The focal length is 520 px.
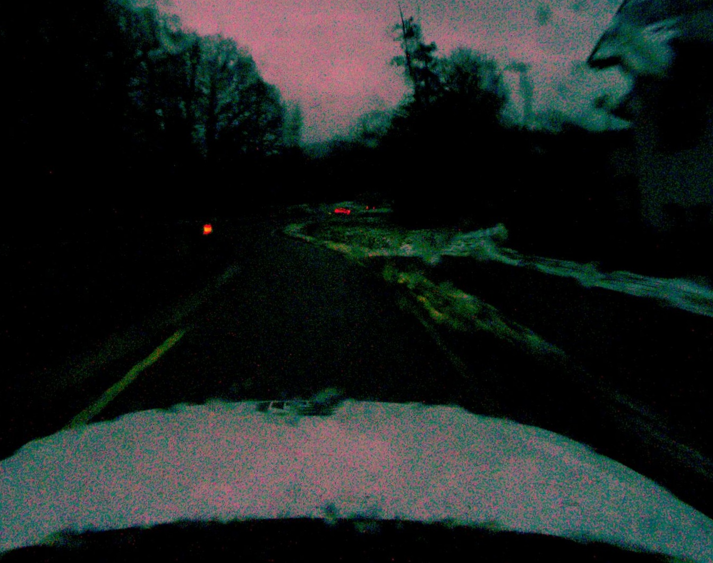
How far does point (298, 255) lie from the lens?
17.6 meters

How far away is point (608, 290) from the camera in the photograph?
969 centimetres

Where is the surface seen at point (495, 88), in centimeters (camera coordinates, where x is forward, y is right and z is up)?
(3652, 987, 1351)

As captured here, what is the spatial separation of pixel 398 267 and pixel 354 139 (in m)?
35.8

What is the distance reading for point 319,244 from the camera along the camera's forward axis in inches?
926

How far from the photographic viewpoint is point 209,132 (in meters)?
71.1

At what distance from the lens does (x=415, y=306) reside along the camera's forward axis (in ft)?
27.8

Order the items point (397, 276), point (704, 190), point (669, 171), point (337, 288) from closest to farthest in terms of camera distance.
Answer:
point (337, 288), point (397, 276), point (704, 190), point (669, 171)

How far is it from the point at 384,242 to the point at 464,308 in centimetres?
1621

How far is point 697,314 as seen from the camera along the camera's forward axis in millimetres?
7336

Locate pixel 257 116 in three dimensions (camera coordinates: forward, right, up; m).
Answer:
(69.39, -13.77, 22.98)

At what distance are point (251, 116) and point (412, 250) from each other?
2247 inches

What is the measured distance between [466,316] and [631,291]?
3438mm

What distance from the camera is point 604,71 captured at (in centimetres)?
1672

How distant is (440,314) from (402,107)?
95.1 feet

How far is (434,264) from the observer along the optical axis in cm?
1460

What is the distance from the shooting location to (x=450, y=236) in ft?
80.1

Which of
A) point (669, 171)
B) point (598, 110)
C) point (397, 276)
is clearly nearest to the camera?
point (397, 276)

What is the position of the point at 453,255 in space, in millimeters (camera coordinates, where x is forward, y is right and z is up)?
(16357, 2918, 823)

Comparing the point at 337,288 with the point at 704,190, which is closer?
the point at 337,288

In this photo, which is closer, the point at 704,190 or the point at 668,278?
the point at 668,278

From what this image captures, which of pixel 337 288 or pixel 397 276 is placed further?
pixel 397 276

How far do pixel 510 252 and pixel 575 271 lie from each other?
5.05m
